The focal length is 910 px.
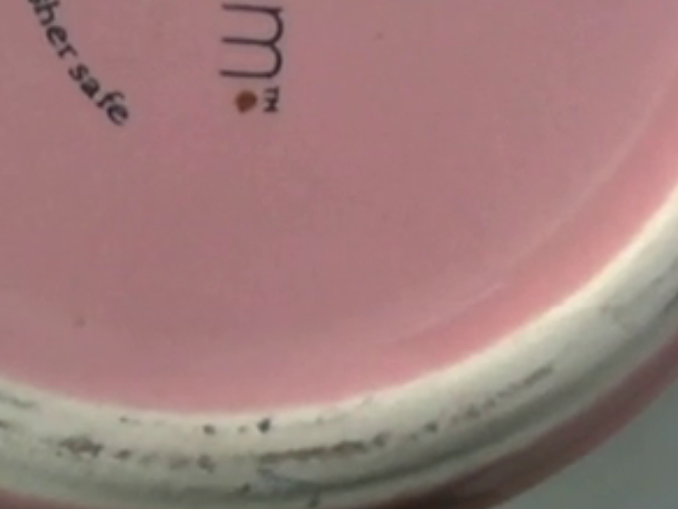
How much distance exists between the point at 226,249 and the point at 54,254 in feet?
0.04

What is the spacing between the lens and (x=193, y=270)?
61 millimetres

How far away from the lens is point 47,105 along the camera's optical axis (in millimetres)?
61

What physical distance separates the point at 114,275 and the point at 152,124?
0.01 m

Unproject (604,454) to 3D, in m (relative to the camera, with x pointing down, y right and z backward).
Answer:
(0.109, 0.143, -0.510)

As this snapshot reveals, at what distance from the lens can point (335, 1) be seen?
0.07 metres

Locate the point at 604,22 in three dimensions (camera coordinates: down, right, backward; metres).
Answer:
(-0.017, 0.019, -0.070)

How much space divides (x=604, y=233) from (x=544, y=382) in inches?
0.44

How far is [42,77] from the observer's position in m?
0.06

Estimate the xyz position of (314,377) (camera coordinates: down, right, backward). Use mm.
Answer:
(8, -2, -60)

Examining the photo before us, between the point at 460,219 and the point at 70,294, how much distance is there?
2.7cm

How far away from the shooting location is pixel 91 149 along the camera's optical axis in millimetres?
61

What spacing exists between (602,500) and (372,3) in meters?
0.46

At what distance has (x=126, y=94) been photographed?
0.06m

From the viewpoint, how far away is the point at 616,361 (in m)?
0.07

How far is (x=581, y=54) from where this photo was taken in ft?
0.23

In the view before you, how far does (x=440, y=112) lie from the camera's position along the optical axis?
6.7 centimetres
